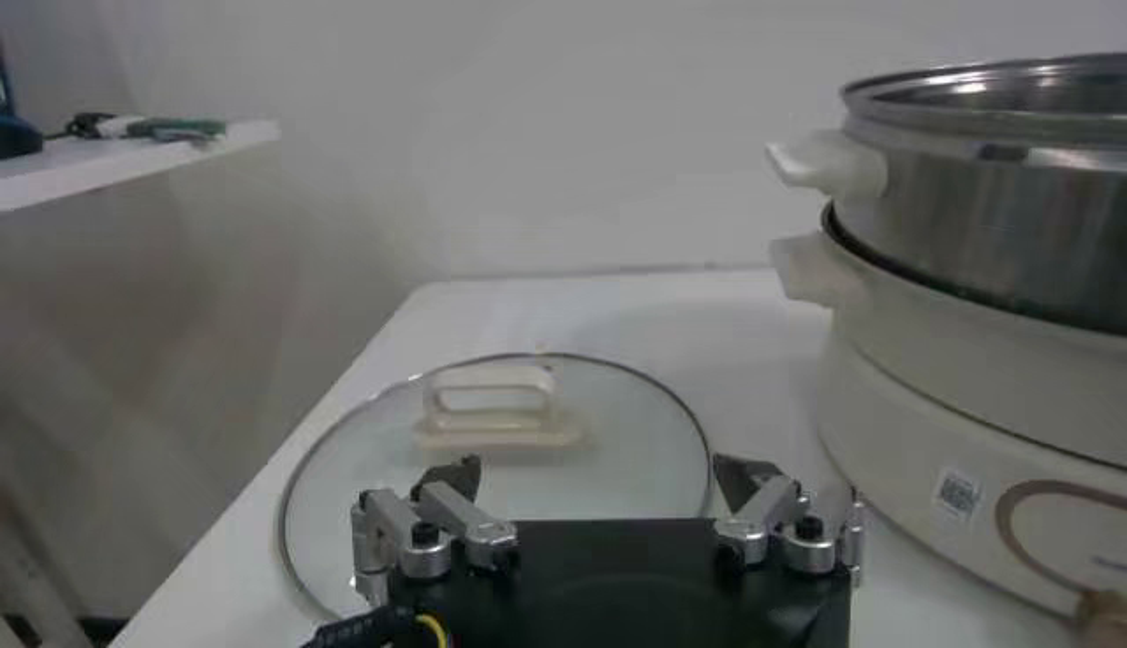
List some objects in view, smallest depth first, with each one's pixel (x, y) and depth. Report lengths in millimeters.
metal steamer pot: [1002, 185]; 211 mm
white electric cooker: [995, 439]; 247 mm
glass pot lid: [553, 435]; 371 mm

